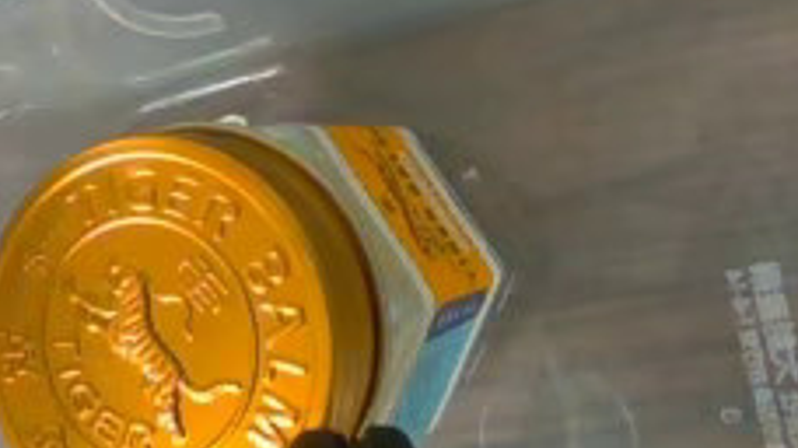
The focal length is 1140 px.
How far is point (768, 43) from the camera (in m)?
0.143
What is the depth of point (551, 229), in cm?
15.2
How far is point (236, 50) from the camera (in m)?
0.168
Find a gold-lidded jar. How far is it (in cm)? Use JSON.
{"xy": [176, 341], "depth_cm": 10.6}
